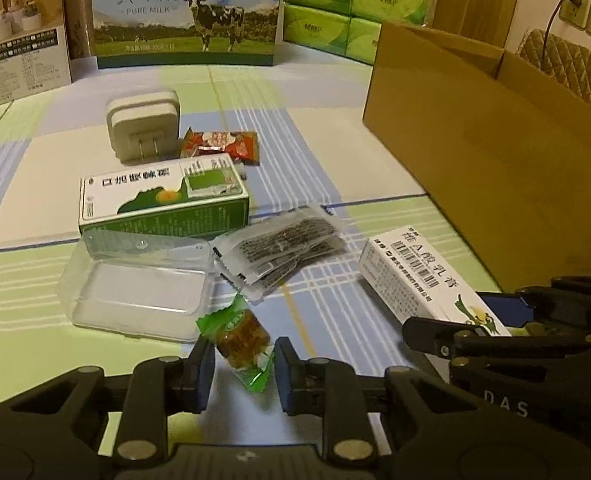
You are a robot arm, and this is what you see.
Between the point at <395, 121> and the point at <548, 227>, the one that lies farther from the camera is the point at <395, 121>.
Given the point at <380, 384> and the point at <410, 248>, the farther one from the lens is the point at <410, 248>.
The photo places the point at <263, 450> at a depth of 6.0 cm.
